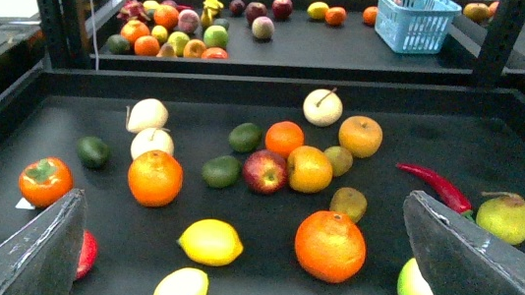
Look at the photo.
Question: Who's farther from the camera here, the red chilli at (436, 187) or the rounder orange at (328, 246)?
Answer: It would be the red chilli.

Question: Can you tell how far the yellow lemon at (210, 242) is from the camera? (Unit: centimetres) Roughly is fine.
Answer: The camera is 57 centimetres from the yellow lemon at (210, 242).

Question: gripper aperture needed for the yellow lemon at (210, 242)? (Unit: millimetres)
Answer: Close to 79 millimetres.

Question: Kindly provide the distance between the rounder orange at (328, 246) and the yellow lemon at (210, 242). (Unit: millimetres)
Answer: Straight line: 166 millimetres.

